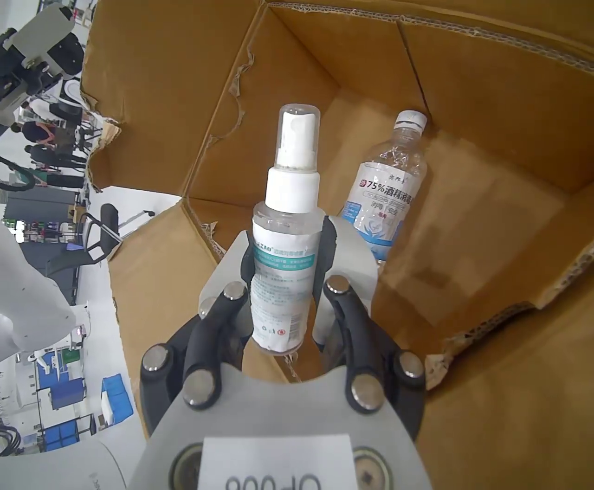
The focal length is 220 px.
- What's the camera's distance to the spot at x=465, y=311, in m?
- around 0.199 m
- What's the depth of the spot at x=125, y=209 in this frame, in m?
- around 2.708 m
- Work out how far the spot at x=109, y=205 is from the spray bottle at x=284, y=278. Report lengths in m.
- around 2.141 m
- Camera distance of the spray bottle at x=284, y=278, in m?
- around 0.116 m
- the depth at the spot at x=295, y=108, in m?
- around 0.099 m
- What depth does the camera see the spot at x=314, y=452 at, in m?
- around 0.044 m
